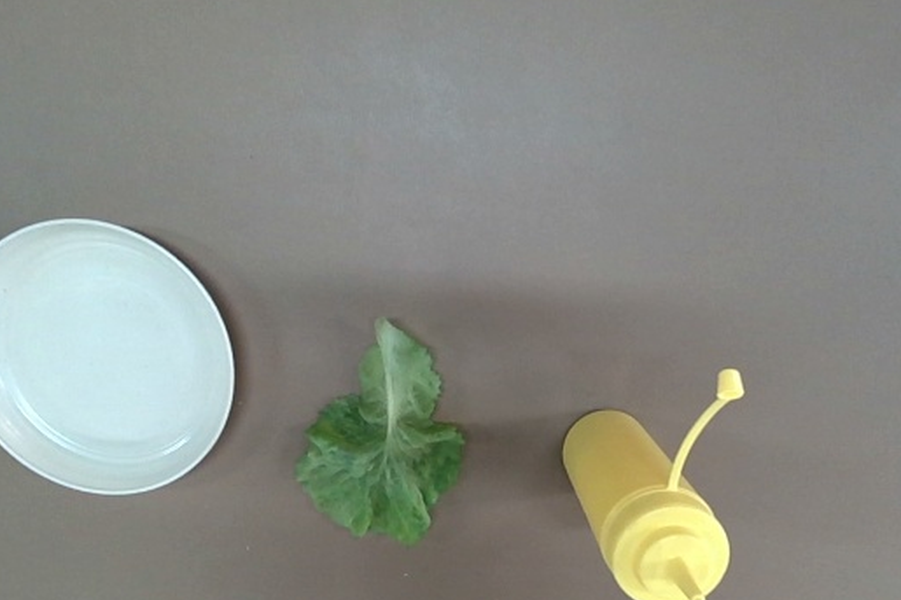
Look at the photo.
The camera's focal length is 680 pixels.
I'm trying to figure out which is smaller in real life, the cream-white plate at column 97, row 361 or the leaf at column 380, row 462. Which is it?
leaf
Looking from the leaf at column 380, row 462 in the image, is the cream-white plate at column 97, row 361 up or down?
up
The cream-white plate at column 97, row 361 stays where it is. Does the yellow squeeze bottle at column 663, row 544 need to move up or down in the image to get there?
up
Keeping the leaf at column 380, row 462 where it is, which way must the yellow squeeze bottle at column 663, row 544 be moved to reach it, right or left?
left
